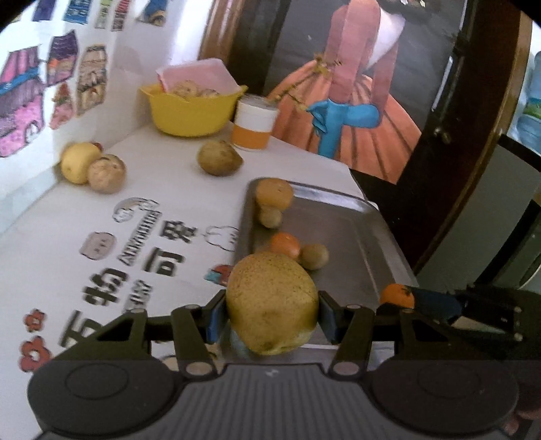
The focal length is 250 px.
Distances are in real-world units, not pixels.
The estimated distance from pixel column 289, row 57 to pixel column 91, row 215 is seventy-two centimetres.
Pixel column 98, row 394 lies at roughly four centimetres from the camera.
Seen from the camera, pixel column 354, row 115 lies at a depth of seventy-five centimetres.
